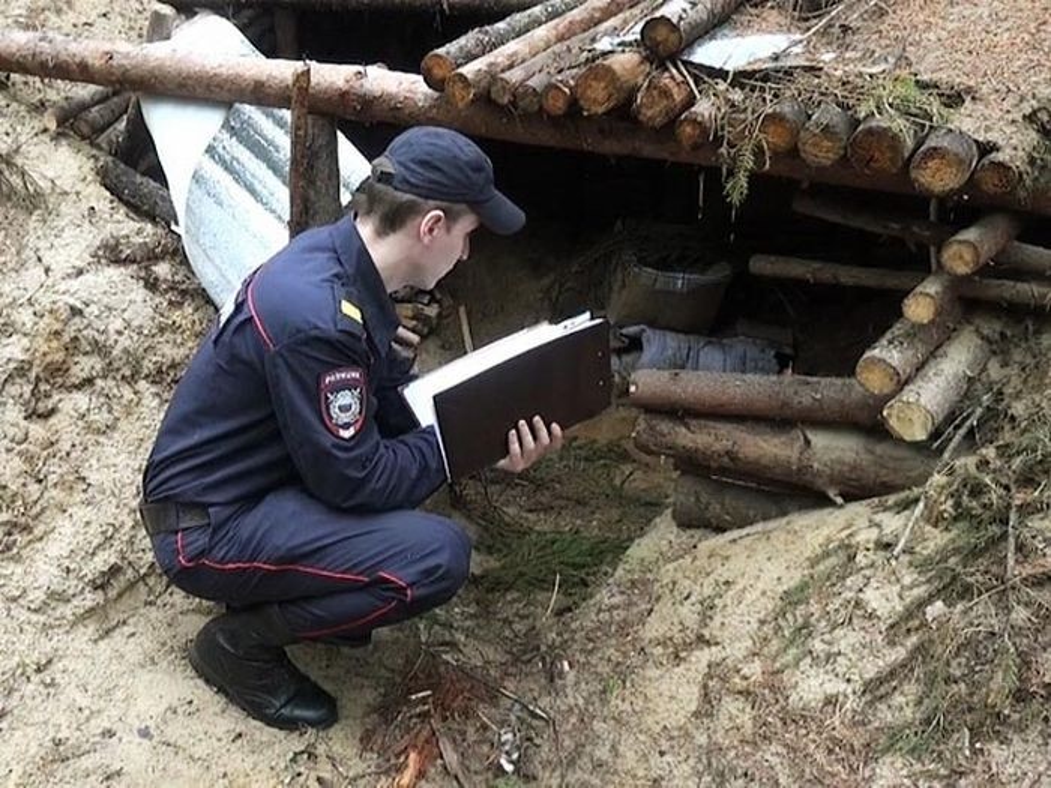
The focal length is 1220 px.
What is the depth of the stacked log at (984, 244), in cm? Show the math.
Endpoints: (941, 270), (1016, 218)
Actual size ≈ 28.3 cm
Apparent size = √((1016 - 941)² + (270 - 218)²) = 91 px
Depth = focal length × actual size / apparent size = 1220 × 28.3 / 91 = 379.4 cm
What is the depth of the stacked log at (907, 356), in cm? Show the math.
Endpoints: (956, 307), (874, 393)
Actual size ≈ 37.7 cm
Apparent size = √((956 - 874)² + (393 - 307)²) = 119 px
Depth = focal length × actual size / apparent size = 1220 × 37.7 / 119 = 386.5 cm
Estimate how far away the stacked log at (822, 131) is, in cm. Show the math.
Endpoints: (839, 108), (811, 165)
Actual size ≈ 20.2 cm
Apparent size = √((839 - 811)² + (165 - 108)²) = 64 px
Depth = focal length × actual size / apparent size = 1220 × 20.2 / 64 = 385.1 cm
